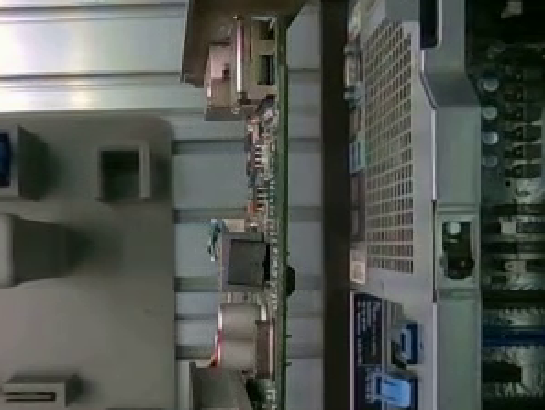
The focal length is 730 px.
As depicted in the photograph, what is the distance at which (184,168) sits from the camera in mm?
422

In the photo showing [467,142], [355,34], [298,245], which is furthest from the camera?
[298,245]

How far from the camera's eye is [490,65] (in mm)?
417

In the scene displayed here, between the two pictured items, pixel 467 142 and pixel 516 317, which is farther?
pixel 516 317

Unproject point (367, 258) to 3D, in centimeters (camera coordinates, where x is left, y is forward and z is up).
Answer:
(-4.6, 36.4, -2.7)

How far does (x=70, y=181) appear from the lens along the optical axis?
412mm

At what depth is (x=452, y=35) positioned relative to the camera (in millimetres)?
279

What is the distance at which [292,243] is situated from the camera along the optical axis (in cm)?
42.4

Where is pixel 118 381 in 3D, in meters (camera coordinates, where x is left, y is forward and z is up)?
(0.090, 0.408, -0.103)

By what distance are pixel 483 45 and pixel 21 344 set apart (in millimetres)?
309

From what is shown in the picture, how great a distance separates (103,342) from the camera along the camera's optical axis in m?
0.409

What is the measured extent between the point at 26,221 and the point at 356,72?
0.619 ft

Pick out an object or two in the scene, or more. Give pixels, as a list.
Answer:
- gpu [263,245]

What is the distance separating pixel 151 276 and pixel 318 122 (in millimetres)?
130

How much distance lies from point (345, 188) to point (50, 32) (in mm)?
193

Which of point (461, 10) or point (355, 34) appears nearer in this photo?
point (461, 10)

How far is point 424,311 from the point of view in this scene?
0.270m

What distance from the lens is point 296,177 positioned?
0.424m
